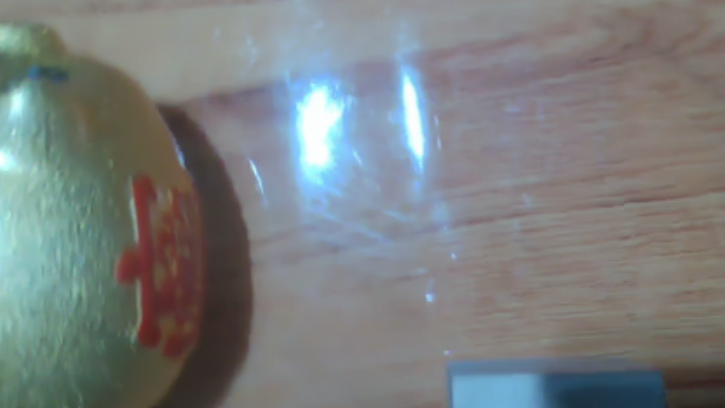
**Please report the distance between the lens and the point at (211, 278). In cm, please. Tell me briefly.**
Depth: 35.0 cm.

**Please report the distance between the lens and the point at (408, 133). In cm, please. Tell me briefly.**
Depth: 34.0 cm.

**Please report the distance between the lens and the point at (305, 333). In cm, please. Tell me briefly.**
Depth: 34.4 cm.

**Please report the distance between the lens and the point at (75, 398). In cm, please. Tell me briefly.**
Depth: 25.3 cm.

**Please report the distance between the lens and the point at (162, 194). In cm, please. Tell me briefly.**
Depth: 27.7 cm.

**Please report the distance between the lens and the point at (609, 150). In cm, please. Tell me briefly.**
Depth: 32.8 cm.

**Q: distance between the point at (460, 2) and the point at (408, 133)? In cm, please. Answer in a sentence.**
It comes to 5.9 cm.

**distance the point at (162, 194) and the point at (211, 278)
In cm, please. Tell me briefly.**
Looks like 8.1 cm.

